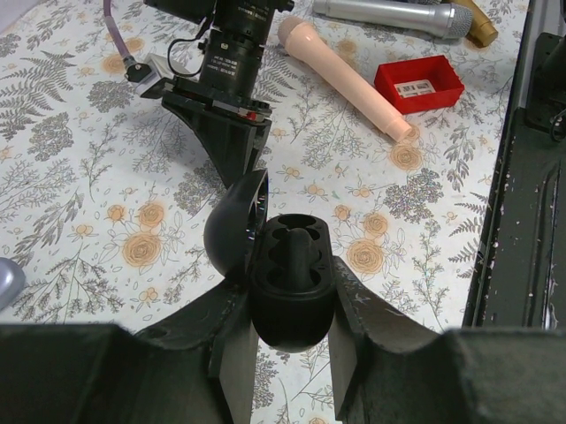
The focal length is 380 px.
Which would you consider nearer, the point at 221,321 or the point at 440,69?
the point at 221,321

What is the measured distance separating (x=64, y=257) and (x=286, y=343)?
37.9cm

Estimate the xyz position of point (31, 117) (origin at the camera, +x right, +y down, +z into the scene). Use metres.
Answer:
(-0.316, -0.118, 0.489)

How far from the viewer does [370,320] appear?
82 millimetres

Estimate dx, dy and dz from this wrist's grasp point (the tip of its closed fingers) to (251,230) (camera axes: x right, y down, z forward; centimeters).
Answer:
(-1.4, -1.5, -3.1)

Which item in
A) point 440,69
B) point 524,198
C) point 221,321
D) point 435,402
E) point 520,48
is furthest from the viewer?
point 520,48

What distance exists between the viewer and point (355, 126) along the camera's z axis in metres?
0.490

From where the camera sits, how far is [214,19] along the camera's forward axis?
14.64 inches

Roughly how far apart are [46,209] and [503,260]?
50.7 cm

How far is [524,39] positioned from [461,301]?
0.461 meters

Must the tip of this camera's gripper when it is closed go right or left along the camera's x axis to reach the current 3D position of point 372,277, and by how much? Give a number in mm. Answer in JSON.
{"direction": "right", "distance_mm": 90}

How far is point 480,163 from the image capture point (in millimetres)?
465

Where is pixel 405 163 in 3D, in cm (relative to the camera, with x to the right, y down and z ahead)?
(15.1, -5.9, 46.4)

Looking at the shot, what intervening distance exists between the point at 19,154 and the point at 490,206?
56.5 centimetres

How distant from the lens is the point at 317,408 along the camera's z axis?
337mm

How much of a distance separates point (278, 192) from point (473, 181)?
0.783ft

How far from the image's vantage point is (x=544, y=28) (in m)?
0.590

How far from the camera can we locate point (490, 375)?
31mm

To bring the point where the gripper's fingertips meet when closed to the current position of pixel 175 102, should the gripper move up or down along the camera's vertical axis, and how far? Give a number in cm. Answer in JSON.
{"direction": "up", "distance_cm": 12.9}

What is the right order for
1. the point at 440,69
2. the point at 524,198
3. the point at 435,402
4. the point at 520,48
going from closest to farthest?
the point at 435,402 < the point at 524,198 < the point at 440,69 < the point at 520,48

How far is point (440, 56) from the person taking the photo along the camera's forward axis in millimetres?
506

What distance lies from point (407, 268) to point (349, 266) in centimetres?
6.2

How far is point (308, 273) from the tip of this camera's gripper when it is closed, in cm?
4.6

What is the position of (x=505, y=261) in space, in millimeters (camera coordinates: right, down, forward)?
(244, 55, 403)

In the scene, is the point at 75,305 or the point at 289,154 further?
the point at 289,154

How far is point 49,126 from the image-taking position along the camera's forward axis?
0.483 meters

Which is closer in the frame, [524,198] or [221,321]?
[221,321]
